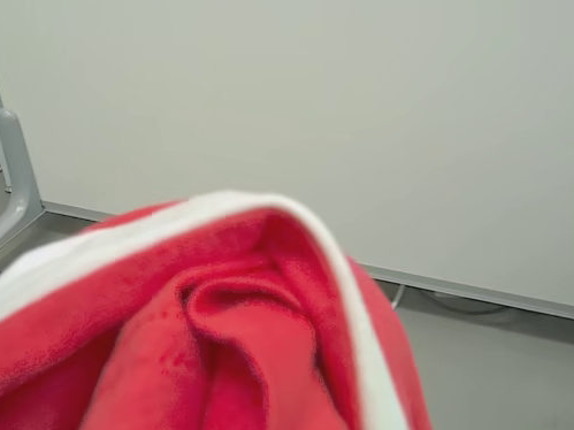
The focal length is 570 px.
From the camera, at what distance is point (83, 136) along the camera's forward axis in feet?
2.645

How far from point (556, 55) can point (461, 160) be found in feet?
0.467

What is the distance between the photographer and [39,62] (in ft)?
2.483

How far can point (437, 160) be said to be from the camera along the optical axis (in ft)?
2.203

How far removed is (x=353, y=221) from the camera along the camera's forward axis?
75.1 centimetres

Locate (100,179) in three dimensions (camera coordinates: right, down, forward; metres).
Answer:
(-0.289, -0.055, 0.845)

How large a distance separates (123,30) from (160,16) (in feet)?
0.192

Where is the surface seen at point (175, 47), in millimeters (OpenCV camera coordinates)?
(-138, -208, 687)

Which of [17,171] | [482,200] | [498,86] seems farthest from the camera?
[17,171]

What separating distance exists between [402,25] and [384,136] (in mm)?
127

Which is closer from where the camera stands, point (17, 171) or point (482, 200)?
point (482, 200)

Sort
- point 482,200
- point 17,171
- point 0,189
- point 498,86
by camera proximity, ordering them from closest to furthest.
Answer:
point 498,86
point 482,200
point 17,171
point 0,189

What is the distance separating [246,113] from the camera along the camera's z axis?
71.0 centimetres

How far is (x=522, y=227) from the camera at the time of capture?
0.688 metres

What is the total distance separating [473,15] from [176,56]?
13.43 inches

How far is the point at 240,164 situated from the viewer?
2.471ft

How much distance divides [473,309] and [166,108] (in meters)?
0.515

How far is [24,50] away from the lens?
754mm

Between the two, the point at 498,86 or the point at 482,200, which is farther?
the point at 482,200

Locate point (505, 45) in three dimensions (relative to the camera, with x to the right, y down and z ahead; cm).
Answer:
(21.6, -17.0, 58.7)

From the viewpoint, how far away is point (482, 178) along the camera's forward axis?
669mm

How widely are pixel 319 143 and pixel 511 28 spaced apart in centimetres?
23.9
